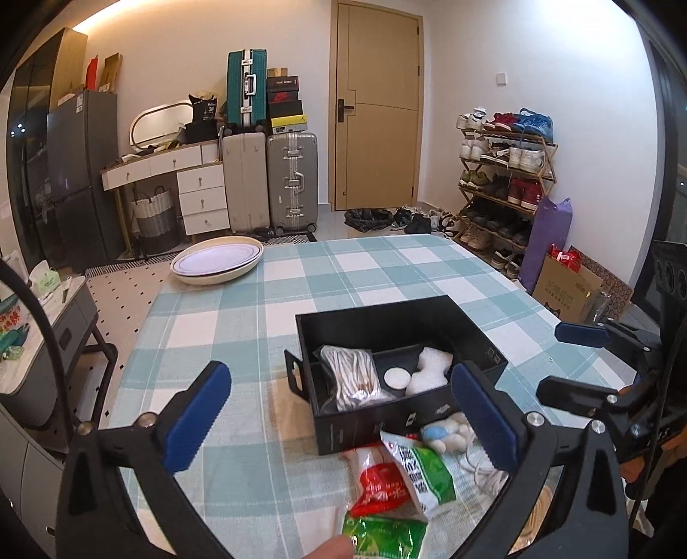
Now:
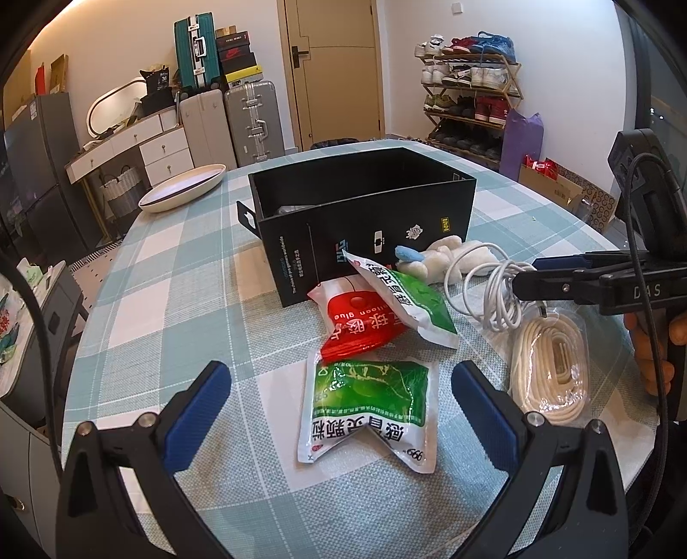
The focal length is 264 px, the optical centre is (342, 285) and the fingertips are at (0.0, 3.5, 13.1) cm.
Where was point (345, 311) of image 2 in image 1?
[375, 482]
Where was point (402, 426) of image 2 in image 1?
out of view
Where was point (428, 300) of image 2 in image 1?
[440, 482]
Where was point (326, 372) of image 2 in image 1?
[353, 523]
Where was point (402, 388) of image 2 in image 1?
[406, 539]
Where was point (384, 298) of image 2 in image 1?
[407, 484]
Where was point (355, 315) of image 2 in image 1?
[382, 488]
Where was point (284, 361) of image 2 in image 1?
[318, 505]
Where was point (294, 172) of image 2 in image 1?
[343, 317]
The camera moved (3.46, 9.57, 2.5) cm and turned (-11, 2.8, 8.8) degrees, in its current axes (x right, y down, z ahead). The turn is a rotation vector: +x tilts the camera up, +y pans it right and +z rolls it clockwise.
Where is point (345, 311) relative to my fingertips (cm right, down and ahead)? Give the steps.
Same point in image 1: (375, 482)
Lens distortion: too large to triangulate
Depth ≈ 15.9 cm
Right of the camera = (x - centre x) × depth / focal length = (345 - 342) × 15.9 / 264 = 0.2 cm
Down from the camera = (y - centre y) × depth / focal length = (311 - 285) × 15.9 / 264 = 1.6 cm
From the fingertips = (right, down, depth) - fingertips = (0.2, 1.6, 15.9) - (0.0, 3.5, 13.1) = (0.2, -1.9, 2.8) cm
Between the fingers? no
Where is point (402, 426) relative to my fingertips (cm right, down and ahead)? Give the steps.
Same point in image 1: out of view, so can't triangulate
Depth ≈ 11.3 cm
Right of the camera ≈ 2.9 cm
Down from the camera ≈ 6.8 cm
From the fingertips = (right, down, depth) - fingertips = (2.9, 6.8, 11.3) - (0.0, 3.5, 13.1) = (2.9, 3.3, -1.8) cm
Between the fingers? no
